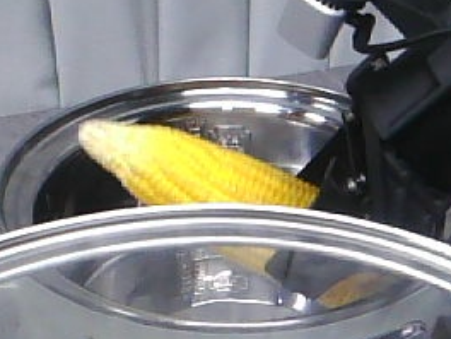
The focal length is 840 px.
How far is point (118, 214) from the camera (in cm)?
18.1
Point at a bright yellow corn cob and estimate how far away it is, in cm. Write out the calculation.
Location: (190, 168)
Endpoints: (92, 159), (297, 177)
Size in pixels = sqrt((297 - 92)^2 + (177 - 159)^2) = 206 px
Physical size: about 11.0 cm
Depth = focal length * physical size / size in pixels = 840 * 11.0 / 206 = 44.9 cm
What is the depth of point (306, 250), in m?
0.183
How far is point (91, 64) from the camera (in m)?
0.766
